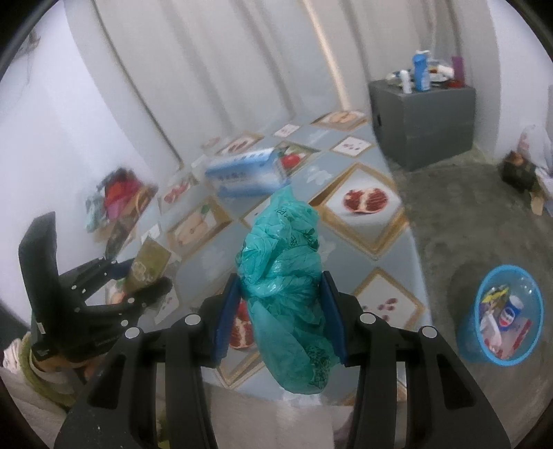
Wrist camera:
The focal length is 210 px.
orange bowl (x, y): No orange bowl in view.
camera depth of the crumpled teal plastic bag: 10.4 centimetres.
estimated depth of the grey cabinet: 64.1 centimetres.
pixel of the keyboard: Keyboard not visible.
